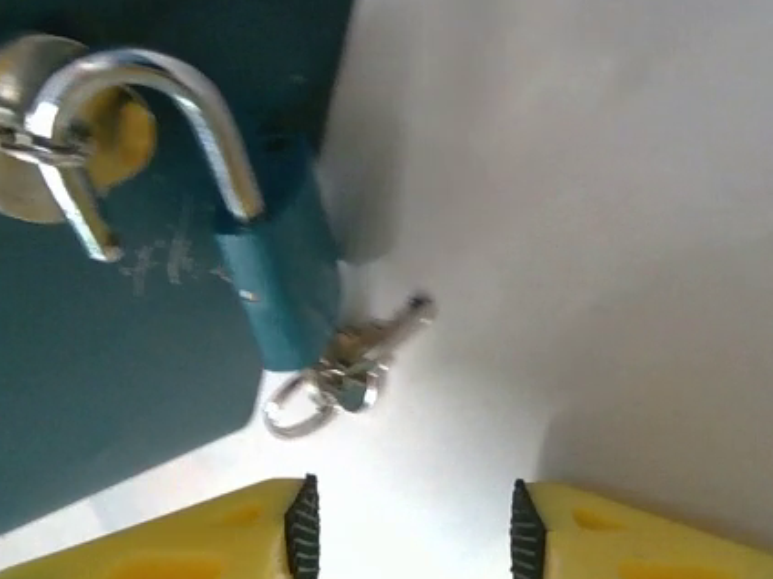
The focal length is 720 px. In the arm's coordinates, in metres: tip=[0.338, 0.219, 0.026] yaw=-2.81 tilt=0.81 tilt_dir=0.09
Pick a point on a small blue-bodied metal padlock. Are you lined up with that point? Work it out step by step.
Small blue-bodied metal padlock: at (274, 277)
Spot straight below the gripper: (490, 471)
Gap right in the image ≈ -0.019 m
Gap up in the image ≈ 0.031 m
Image right, in the arm's axes = (cos(yaw), sin(yaw)) = (cos(-2.81), sin(-2.81)) = (-0.946, -0.326)
Image up, in the arm's axes = (-sin(yaw), cos(yaw)) = (0.326, -0.946)
Move = gap right * image right + gap up * image up = -0.019 * (-0.946, -0.326) + 0.031 * (0.326, -0.946) = (0.028, -0.023) m
New position = tip + move = (0.338, 0.219) + (0.028, -0.023) = (0.366, 0.196) m
Length of the move = sqrt(0.028^2 + (-0.023)^2) = 0.036 m
Lined up (within 0.02 m)? 0.036 >= 0.02, so no
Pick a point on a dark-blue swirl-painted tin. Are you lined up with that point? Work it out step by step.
Dark-blue swirl-painted tin: at (46, 368)
Spot straight below the gripper: (490, 471)
Gap right in the image ≈ -0.042 m
Gap up in the image ≈ 0.017 m
Image right, in the arm's axes = (cos(yaw), sin(yaw)) = (cos(-2.81), sin(-2.81)) = (-0.946, -0.326)
Image up, in the arm's axes = (-sin(yaw), cos(yaw)) = (0.326, -0.946)
Move = gap right * image right + gap up * image up = -0.042 * (-0.946, -0.326) + 0.017 * (0.326, -0.946) = (0.045, -0.002) m
New position = tip + move = (0.338, 0.219) + (0.045, -0.002) = (0.383, 0.217) m
Length of the move = sqrt(0.045^2 + (-0.002)^2) = 0.045 m
Lined up (within 0.02 m)? 0.045 >= 0.02, so no
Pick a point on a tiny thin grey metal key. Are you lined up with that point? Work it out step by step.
Tiny thin grey metal key: at (350, 359)
Spot straight below the gripper: (490, 471)
Gap right in the image ≈ -0.022 m
Gap up in the image ≈ 0.013 m
Image right, in the arm's axes = (cos(yaw), sin(yaw)) = (cos(-2.81), sin(-2.81)) = (-0.946, -0.326)
Image up, in the arm's axes = (-sin(yaw), cos(yaw)) = (0.326, -0.946)
Move = gap right * image right + gap up * image up = -0.022 * (-0.946, -0.326) + 0.013 * (0.326, -0.946) = (0.025, -0.005) m
New position = tip + move = (0.338, 0.219) + (0.025, -0.005) = (0.363, 0.214) m
Length of the move = sqrt(0.025^2 + (-0.005)^2) = 0.025 m
Lined up (within 0.02 m)? 0.025 >= 0.02, so no
